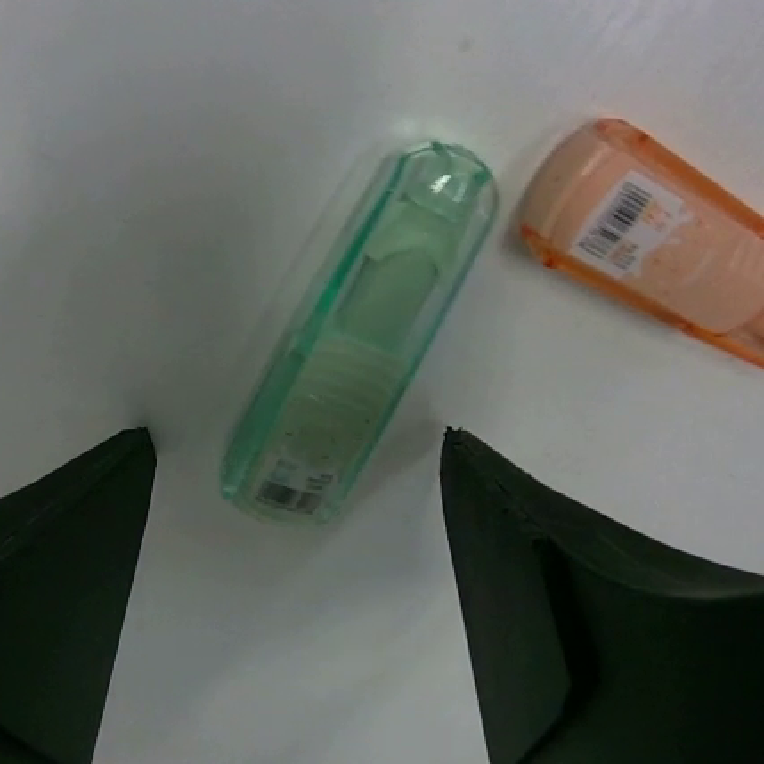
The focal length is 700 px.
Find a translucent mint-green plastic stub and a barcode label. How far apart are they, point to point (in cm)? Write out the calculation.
Translucent mint-green plastic stub: pixel (348, 353), depth ≈ 13.2 cm
Barcode label: pixel (642, 211), depth ≈ 11.8 cm
Gap across the image ≈ 5.5 cm
Depth gap = 13.2 − 11.8 = 1.4 cm
Total distance = √(gap across the image² + depth gap²) = √(5.5² + 1.4²) = 5.7 cm
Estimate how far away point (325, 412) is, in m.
0.136
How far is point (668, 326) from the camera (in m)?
0.146
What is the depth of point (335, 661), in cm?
20.0
